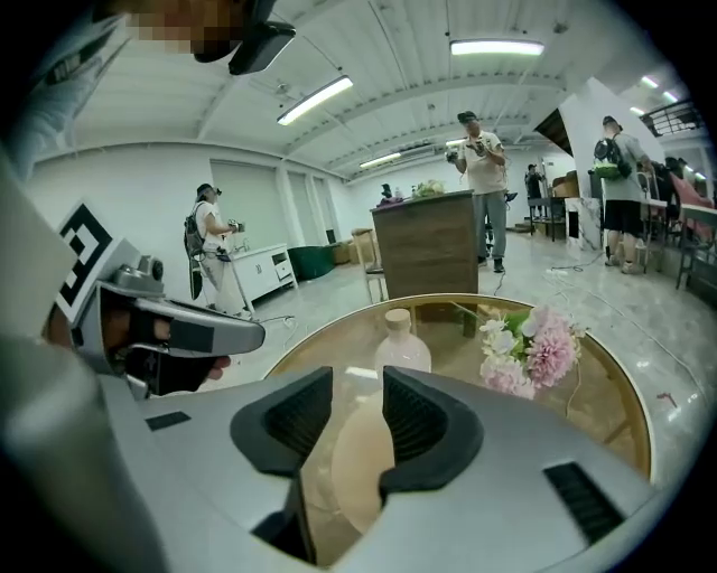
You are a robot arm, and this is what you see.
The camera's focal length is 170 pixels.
How much distance separates the camera from the spot at (360, 296) (m)? -> 1.84 m
What's the z-distance of the spot at (241, 269) from the camera (m)? -> 1.97 m
How far is the small bottle located at (400, 340) from where the picture was taken (m)? -> 0.20 m
How far does the spot at (473, 160) lie from the point of view of this shot (m)? -> 1.27 m
What is the depth value of the spot at (263, 208) (m)? -> 2.97 m
